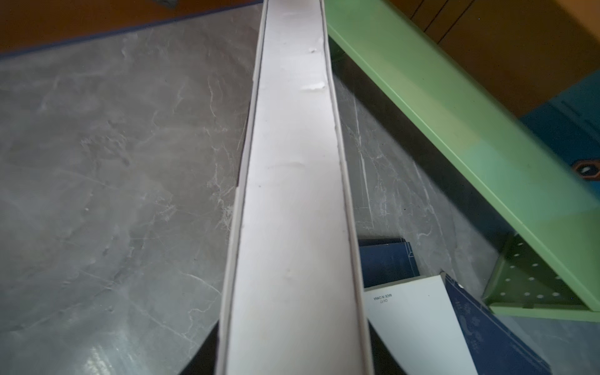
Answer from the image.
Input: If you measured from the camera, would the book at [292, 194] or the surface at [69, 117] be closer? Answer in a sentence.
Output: The closer one is the book at [292, 194].
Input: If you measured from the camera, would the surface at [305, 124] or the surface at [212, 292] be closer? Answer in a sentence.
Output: The closer one is the surface at [305, 124].
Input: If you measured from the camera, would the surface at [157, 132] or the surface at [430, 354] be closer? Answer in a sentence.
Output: The closer one is the surface at [430, 354].
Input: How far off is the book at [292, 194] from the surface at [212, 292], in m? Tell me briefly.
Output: About 0.212 m apart.
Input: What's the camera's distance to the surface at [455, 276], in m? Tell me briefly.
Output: Approximately 0.333 m.
